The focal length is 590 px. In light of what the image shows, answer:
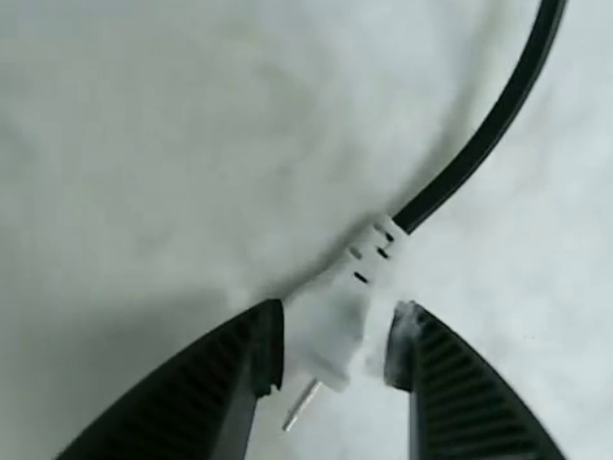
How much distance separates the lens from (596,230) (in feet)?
0.411

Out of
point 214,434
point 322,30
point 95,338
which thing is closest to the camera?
point 214,434

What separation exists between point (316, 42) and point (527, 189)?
5.5 centimetres

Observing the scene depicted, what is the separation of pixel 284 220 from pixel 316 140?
1.9 centimetres

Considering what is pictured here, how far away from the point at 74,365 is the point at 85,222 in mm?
37

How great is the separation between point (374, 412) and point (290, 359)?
0.079 ft

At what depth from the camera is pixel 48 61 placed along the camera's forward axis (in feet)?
0.432

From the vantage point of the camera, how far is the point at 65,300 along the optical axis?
0.471ft

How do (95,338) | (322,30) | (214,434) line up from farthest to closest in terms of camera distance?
(95,338)
(322,30)
(214,434)

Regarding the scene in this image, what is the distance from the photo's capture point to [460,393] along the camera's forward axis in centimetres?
10.0

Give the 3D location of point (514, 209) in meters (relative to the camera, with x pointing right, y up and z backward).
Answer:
(0.045, 0.004, -0.126)

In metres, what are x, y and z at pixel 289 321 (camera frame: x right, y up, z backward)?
(-0.004, -0.020, -0.129)

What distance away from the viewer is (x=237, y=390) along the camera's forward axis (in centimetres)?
10.6

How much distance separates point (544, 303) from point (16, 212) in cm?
12.3

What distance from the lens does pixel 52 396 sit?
150mm

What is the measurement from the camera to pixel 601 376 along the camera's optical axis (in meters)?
0.132

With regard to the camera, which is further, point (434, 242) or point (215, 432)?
point (434, 242)

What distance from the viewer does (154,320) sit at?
142 millimetres

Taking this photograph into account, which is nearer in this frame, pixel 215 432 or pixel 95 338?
pixel 215 432

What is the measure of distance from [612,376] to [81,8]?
143mm

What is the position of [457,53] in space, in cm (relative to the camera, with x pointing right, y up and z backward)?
(3.1, 3.6, -12.1)

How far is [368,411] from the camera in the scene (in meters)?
0.141
